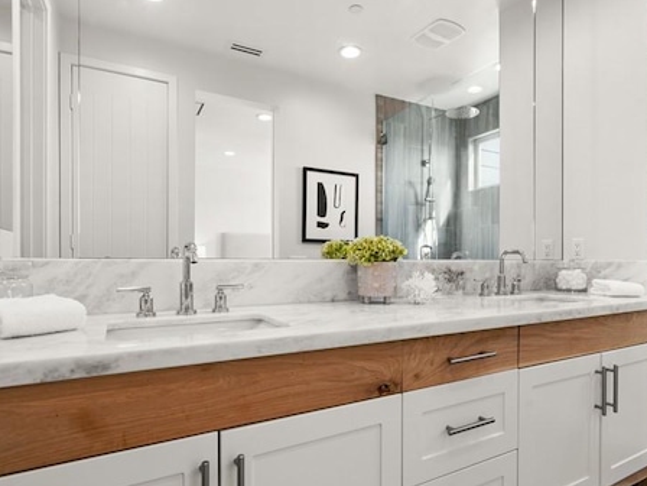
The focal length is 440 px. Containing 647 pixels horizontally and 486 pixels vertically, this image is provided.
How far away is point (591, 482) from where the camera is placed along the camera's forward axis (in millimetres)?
1414

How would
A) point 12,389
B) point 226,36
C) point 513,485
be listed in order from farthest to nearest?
point 226,36 → point 513,485 → point 12,389

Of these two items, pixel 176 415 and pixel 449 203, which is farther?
pixel 449 203

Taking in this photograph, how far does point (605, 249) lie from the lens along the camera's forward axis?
6.80ft

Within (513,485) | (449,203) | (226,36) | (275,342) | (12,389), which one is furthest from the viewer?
(449,203)

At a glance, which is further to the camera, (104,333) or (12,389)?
(104,333)

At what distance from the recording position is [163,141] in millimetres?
1477

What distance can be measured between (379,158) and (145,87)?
2.92 ft

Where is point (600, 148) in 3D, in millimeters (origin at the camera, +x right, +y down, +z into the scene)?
(1393, -473, 2125)

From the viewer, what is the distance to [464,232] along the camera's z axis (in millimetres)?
2042

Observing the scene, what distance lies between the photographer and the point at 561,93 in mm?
2300

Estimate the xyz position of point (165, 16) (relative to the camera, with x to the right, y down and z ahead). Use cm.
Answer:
(-50, -72, 149)

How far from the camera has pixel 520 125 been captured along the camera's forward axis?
2217mm

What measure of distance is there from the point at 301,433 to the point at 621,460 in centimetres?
138

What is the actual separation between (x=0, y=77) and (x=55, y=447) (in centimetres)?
99

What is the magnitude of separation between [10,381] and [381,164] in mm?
1464

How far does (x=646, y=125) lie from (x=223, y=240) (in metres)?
1.96

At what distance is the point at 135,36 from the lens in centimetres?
145

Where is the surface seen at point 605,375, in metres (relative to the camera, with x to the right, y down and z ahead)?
(1.01, 0.47, 1.47)

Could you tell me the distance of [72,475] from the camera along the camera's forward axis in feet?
2.35

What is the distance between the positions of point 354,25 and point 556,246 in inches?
59.4

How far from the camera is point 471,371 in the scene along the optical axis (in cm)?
116

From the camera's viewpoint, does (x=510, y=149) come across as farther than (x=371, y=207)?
Yes
